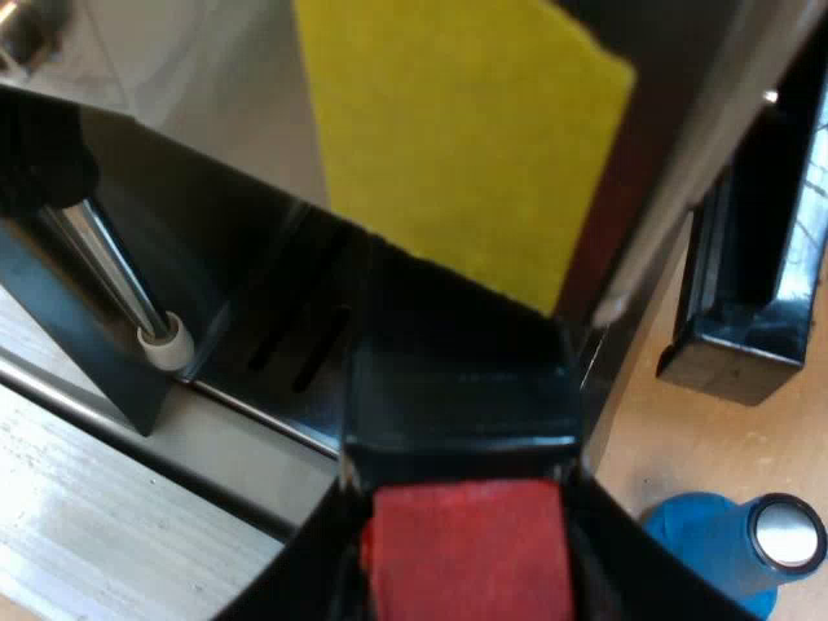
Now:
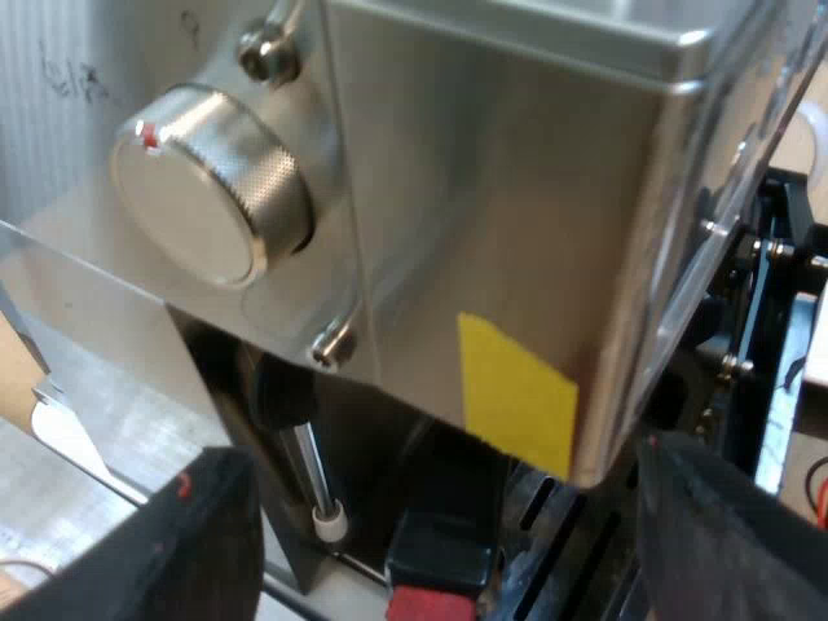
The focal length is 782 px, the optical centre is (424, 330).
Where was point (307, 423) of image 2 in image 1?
[83, 203]
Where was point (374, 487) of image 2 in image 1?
[235, 295]
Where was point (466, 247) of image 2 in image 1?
out of view
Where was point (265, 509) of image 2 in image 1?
[52, 332]
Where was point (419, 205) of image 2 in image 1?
out of view
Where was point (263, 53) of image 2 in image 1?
out of view
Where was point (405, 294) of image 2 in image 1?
out of view
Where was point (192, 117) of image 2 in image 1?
out of view
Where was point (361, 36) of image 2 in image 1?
out of view
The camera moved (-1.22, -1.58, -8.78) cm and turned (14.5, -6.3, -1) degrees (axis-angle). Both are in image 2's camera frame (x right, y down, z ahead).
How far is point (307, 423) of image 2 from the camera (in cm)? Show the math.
In image 1: (83, 203)
Lens distortion: small
Corrected for the turn = (83, 203) rotated by (-14.5, 6.3, 1) degrees = (184, 399)
Disparity in x = 184 - 307 = -123 px
Pixels from centre = 184 - 424 = -240 px
Depth = (focal length * move right - pixels from centre * move ahead) / disparity = (782 * (-1.22) - (-240) * (-8.78)) / (-123) = (-954.04 - 2107.2) / (-123) = -3061.24 / (-123) = 24.9 cm
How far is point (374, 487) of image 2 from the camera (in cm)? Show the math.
In image 1: (235, 295)
Lens distortion: small
Corrected for the turn = (235, 295) rotated by (-14.5, 6.3, 1) degrees = (320, 492)
Disparity in x = 320 - 374 = -54 px
Pixels from centre = 320 - 424 = -104 px
Depth = (focal length * move right - pixels from centre * move ahead) / disparity = (782 * (-1.22) - (-104) * (-8.78)) / (-54) = (-954.04 - 913.12) / (-54) = -1867.16 / (-54) = 34.6 cm
